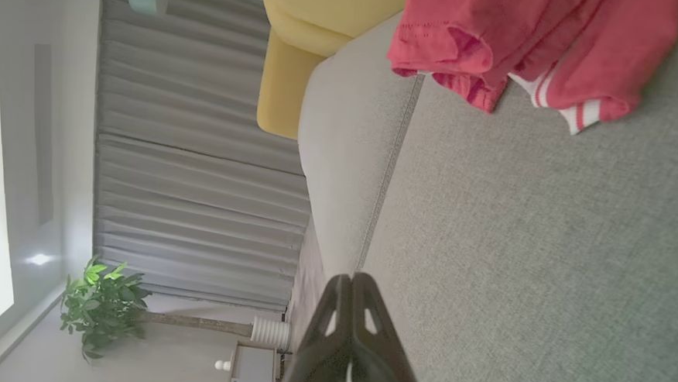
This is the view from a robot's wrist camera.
distance camera to the point at x=671, y=12	0.4 ft
farther item, the point at x=254, y=313 vs the point at x=477, y=231	the point at x=254, y=313
depth reading for the point at x=290, y=249	13.4 ft
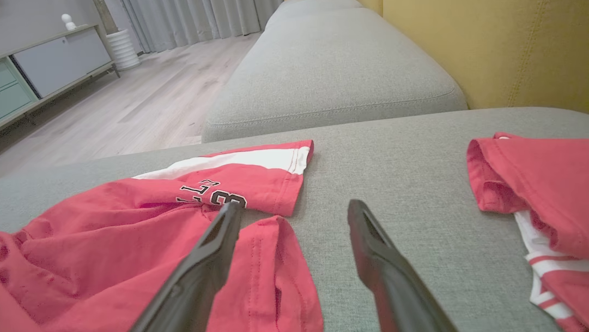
distance camera to the point at x=176, y=7	11.0 ft
farther item, the point at x=43, y=87 vs the point at x=243, y=291	the point at x=43, y=87
depth reading for the point at x=19, y=292	0.6 ft
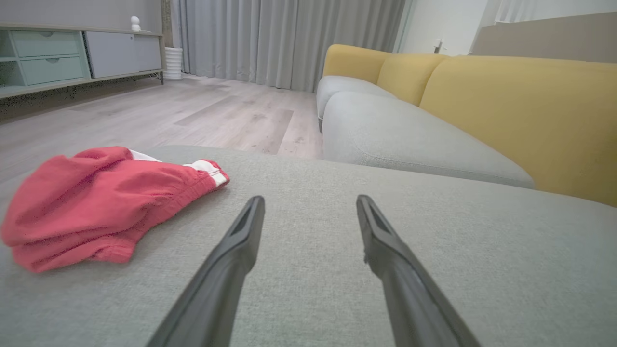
distance camera to the point at x=63, y=230	0.5 ft
farther item, the point at x=286, y=190 vs the point at x=272, y=25	the point at x=272, y=25
depth reading for the point at x=199, y=38	10.7 ft
